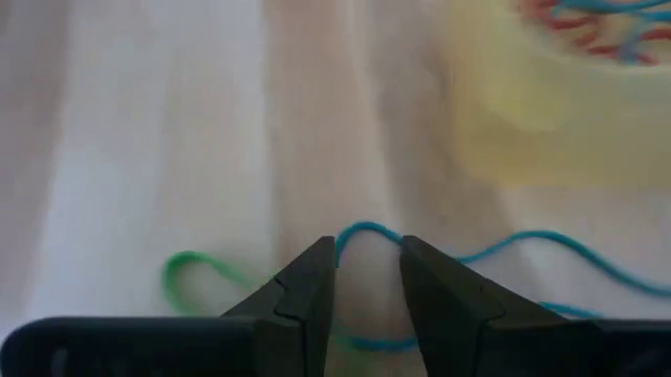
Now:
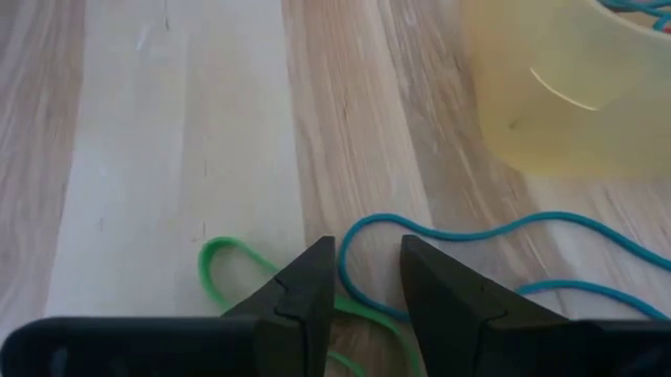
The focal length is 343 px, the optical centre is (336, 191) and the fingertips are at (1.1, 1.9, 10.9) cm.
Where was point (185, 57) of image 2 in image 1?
[165, 62]
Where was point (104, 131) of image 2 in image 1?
[87, 137]
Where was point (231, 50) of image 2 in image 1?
[209, 56]
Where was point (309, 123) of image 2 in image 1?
[282, 129]
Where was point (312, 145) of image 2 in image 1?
[284, 152]
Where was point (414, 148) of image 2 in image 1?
[385, 156]
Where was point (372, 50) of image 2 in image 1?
[349, 55]
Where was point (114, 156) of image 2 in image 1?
[97, 162]
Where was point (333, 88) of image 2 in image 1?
[308, 94]
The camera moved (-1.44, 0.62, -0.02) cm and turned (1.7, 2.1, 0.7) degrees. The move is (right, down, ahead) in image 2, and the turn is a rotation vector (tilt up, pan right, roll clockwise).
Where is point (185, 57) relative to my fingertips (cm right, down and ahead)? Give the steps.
Same point in image 1: (165, 62)
Lens distortion: small
Corrected for the turn = (165, 62) rotated by (-1.7, -2.1, -0.7) degrees = (149, 73)
Parallax in x = 149 - 185 = -36 px
Pixels from centre = 149 - 336 = -187 px
Depth = (focal length * move right - pixels from centre * move ahead) / parallax = (343 * (-1.44) - (-187) * (-0.02)) / (-36) = (-493.92 - 3.74) / (-36) = -497.66 / (-36) = 13.8 cm
Right of the camera ~ -6.2 cm
Down from the camera ~ -5.5 cm
From the fingertips = (right, down, depth) - fingertips = (-6.2, -5.5, 13.8) - (1.1, 1.9, 10.9) = (-7.3, -7.4, 2.9) cm
Between the fingers? no
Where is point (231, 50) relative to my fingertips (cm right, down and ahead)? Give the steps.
Same point in image 1: (209, 56)
Lens distortion: small
Corrected for the turn = (209, 56) rotated by (-1.7, -2.1, -0.7) degrees = (194, 67)
Parallax in x = 194 - 231 = -37 px
Pixels from centre = 194 - 336 = -142 px
Depth = (focal length * move right - pixels from centre * move ahead) / parallax = (343 * (-1.44) - (-142) * (-0.02)) / (-37) = (-493.92 - 2.84) / (-37) = -496.76 / (-37) = 13.4 cm
Right of the camera = (x - centre x) * depth / focal length = (231 - 336) * 13.4 / 343 = -4.1 cm
Down from the camera = (y - centre y) * depth / focal length = (50 - 191) * 13.4 / 343 = -5.5 cm
From the fingertips = (right, down, depth) - fingertips = (-4.1, -5.5, 13.4) - (1.1, 1.9, 10.9) = (-5.2, -7.4, 2.5) cm
Between the fingers? no
